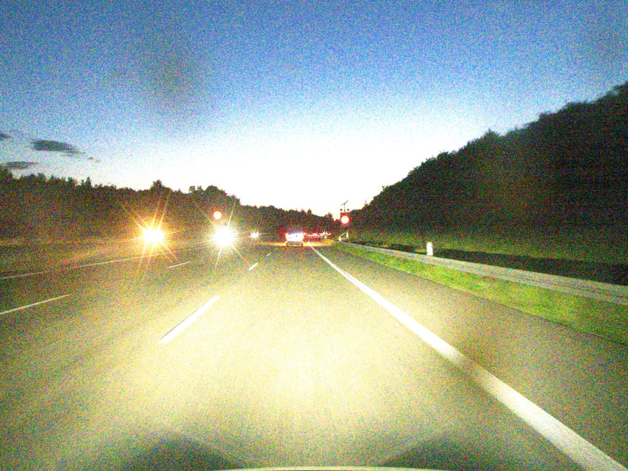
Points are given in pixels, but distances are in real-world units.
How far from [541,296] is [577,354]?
5887mm

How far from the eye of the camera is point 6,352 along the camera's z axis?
789 centimetres

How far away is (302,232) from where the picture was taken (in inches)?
2858

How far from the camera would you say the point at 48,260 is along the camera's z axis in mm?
26443

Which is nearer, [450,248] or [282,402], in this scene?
[282,402]

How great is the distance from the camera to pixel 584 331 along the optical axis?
10.4 meters

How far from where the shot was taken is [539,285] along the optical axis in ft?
47.7

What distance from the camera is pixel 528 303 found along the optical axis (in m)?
13.7

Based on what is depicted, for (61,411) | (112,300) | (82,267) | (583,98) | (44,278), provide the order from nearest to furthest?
(61,411) < (112,300) < (44,278) < (82,267) < (583,98)

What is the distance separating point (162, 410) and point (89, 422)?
0.63 meters

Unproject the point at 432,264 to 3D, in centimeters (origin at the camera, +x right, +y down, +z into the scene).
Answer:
(487, 115, 2609)

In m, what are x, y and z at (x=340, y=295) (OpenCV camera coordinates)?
(0.65, 1.43, 15.80)

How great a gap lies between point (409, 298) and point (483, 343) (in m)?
6.23

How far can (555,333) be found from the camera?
10.2 meters

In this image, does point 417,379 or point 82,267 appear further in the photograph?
point 82,267

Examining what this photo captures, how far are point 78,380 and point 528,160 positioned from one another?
154ft

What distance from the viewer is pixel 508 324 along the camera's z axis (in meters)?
11.1

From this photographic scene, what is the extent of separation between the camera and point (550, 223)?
27.6 metres

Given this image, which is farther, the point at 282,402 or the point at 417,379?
the point at 417,379

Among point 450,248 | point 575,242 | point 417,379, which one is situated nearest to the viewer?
point 417,379

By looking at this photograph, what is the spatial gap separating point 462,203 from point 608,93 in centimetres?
2110

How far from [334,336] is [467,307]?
5.16 m

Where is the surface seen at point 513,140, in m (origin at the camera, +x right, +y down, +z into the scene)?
(22.63, -10.26, 71.99)
